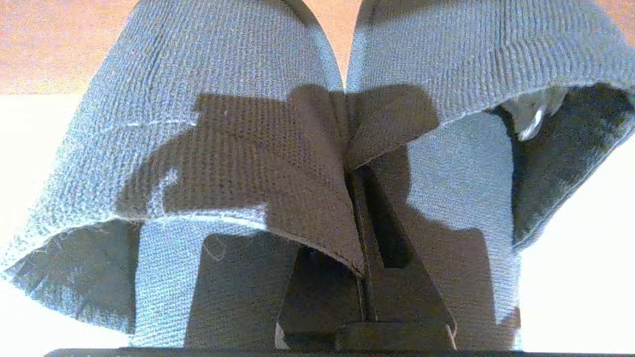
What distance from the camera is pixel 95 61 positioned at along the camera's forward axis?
1.226 ft

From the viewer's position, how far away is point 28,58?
0.372m

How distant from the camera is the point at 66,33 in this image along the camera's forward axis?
37.5 cm

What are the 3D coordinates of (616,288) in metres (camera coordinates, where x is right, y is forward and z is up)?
(0.344, 0.368, -0.127)

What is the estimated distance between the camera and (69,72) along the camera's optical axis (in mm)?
372

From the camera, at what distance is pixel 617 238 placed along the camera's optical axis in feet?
1.225

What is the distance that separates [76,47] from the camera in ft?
1.227

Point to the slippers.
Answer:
(223, 148)

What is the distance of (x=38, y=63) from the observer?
37.2cm

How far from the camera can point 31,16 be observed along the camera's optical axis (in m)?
0.375

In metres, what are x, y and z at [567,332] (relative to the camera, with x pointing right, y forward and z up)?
(0.284, 0.364, -0.176)

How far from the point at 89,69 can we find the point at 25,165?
129 millimetres

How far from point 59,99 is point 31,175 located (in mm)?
91
